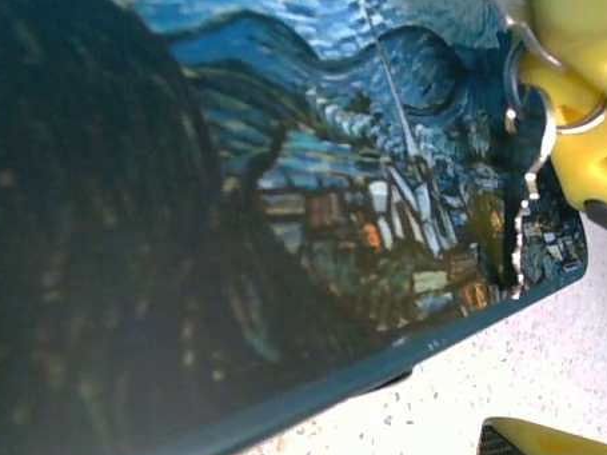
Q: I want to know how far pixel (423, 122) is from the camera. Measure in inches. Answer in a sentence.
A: The camera is separated from pixel (423, 122) by 2.6 inches.
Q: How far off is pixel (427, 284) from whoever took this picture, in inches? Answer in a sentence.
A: From the viewpoint of this photo, pixel (427, 284) is 2.3 inches away.
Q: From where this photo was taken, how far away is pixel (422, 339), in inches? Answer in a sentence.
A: In camera coordinates, pixel (422, 339) has a depth of 2.2 inches.
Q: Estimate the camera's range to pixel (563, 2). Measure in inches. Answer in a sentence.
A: The depth of pixel (563, 2) is 2.8 inches.
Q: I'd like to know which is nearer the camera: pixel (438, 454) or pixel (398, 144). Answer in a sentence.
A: When pixel (438, 454) and pixel (398, 144) are compared by distance to the camera, the closer is pixel (398, 144).
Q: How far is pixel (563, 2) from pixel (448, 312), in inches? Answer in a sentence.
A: Pixel (563, 2) and pixel (448, 312) are 1.8 inches apart.
